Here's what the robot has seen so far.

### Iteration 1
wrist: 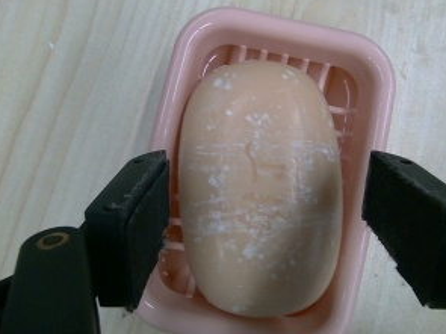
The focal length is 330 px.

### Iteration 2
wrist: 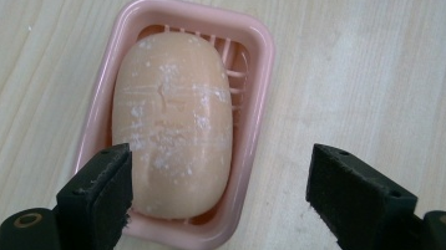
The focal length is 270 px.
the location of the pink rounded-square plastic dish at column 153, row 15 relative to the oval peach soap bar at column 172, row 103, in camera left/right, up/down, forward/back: 12 mm left, 51 mm up and 23 mm forward
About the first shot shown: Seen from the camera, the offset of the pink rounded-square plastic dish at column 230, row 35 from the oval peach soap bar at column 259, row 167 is 10 mm left, 51 mm up and 22 mm forward.
